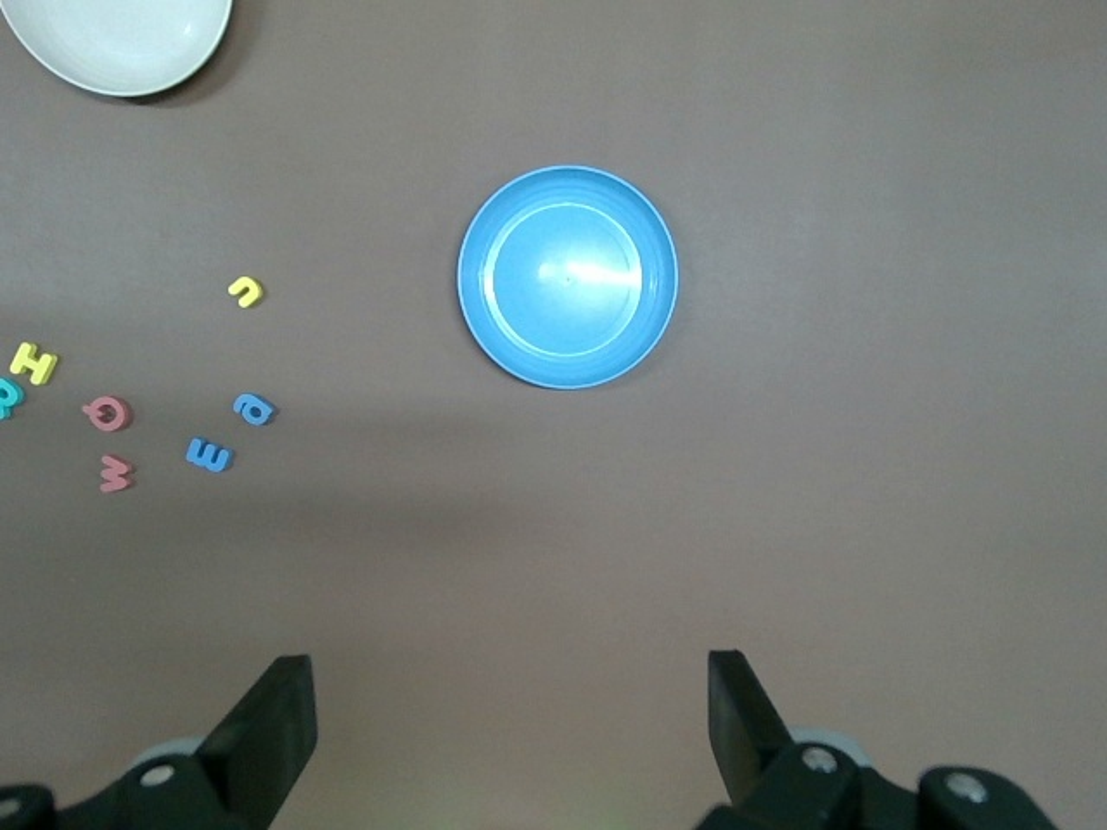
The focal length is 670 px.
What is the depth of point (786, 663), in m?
0.676
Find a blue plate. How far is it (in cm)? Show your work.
Location: (566, 263)
Edge pixels: (568, 166), (568, 388)
Size in the image = 388 − 166 = 222 px
Actual size ≈ 19.7 cm
Distance from the camera = focal length × actual size / size in the image = 670 × 19.7 / 222 = 59.5 cm
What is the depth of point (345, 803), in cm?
68.5
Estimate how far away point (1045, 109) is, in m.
0.610
